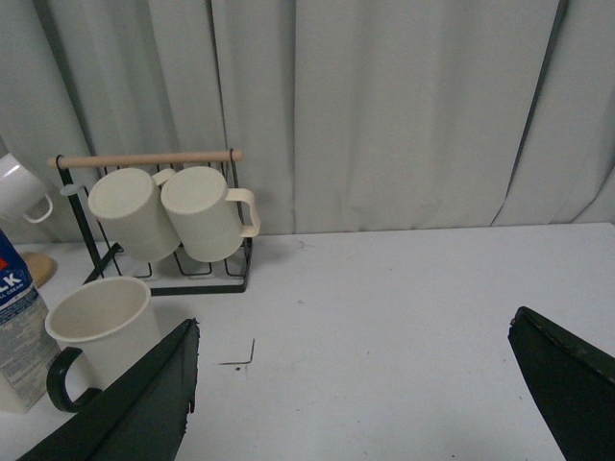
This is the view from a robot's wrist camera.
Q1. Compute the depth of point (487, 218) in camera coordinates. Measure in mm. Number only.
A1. 644

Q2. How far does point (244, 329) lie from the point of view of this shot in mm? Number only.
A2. 463

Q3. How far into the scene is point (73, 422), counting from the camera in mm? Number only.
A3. 66

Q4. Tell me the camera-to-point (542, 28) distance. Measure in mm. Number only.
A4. 462

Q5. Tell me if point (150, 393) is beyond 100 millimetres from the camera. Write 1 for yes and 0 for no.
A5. 0

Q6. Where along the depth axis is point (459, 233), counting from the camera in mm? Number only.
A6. 648

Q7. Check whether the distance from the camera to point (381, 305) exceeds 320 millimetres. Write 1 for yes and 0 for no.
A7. 1

